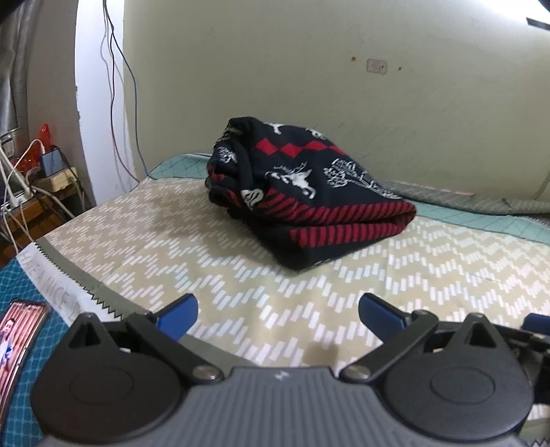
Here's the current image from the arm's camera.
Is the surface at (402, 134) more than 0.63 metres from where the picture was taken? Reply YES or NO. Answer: NO
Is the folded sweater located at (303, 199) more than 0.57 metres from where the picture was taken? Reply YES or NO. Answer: NO
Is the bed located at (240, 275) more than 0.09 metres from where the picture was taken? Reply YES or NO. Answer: YES
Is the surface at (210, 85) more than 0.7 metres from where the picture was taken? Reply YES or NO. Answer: NO
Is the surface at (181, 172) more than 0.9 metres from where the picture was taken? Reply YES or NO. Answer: NO
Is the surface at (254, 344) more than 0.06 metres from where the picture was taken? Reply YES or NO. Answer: YES
